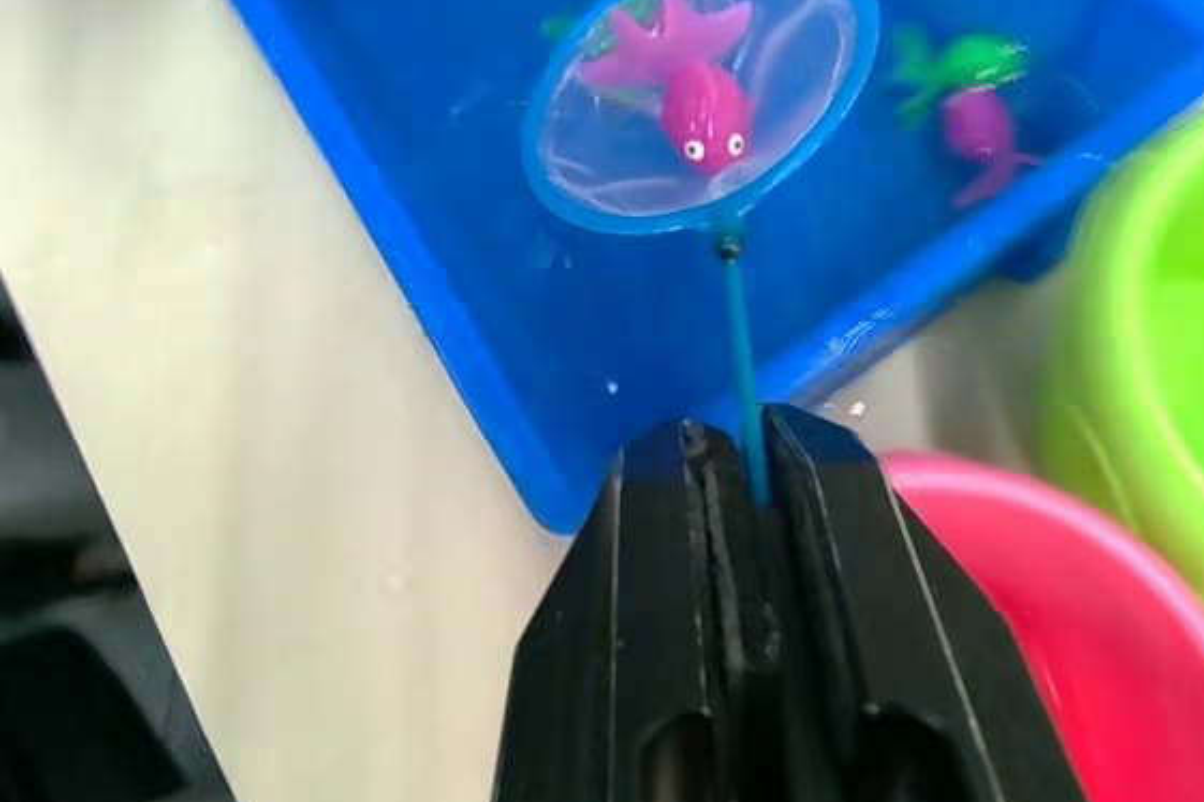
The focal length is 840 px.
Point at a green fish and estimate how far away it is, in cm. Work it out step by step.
Position in the image: (975, 61)
Edges: (893, 73), (1024, 73)
Apparent span = 1024 - 893 = 131 px
Actual span ≈ 3.7 cm
Distance = focal length · actual span / apparent span = 840 · 3.7 / 131 = 23.7 cm
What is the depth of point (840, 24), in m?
0.163
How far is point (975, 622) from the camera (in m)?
0.062
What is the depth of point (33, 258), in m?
0.302
